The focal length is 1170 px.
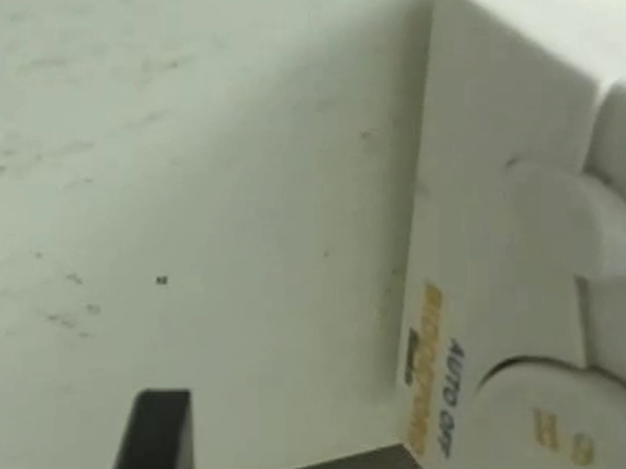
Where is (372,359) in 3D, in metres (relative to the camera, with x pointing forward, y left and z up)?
(0.240, -0.012, -0.026)

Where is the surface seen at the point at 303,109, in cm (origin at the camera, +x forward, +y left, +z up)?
(19.6, 0.2, 2.1)

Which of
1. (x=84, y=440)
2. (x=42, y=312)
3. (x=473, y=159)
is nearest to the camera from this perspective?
(x=473, y=159)

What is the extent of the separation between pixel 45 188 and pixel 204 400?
0.209 feet

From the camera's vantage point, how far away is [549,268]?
0.589 ft

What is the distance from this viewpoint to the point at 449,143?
0.190m

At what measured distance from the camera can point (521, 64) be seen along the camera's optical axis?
170mm

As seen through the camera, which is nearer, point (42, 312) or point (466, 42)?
point (466, 42)

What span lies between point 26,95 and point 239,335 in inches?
2.66

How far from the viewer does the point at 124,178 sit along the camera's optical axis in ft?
0.658

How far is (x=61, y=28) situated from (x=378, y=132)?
0.183 feet

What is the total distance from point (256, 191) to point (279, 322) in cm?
3.4

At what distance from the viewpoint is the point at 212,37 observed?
0.605 ft

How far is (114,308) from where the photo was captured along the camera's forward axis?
220 millimetres

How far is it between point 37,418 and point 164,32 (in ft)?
0.308

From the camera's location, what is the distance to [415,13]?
0.187 meters

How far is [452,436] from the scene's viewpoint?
0.217 meters

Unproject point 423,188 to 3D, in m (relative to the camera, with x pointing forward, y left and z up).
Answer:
(0.201, -0.019, 0.008)

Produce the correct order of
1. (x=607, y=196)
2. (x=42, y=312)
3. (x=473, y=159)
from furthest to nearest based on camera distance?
(x=42, y=312) → (x=473, y=159) → (x=607, y=196)

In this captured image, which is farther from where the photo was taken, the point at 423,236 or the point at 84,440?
the point at 84,440

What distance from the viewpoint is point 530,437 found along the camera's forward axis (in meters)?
0.194

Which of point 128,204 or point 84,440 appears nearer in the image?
point 128,204

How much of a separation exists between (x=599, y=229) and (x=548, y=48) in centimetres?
2.6
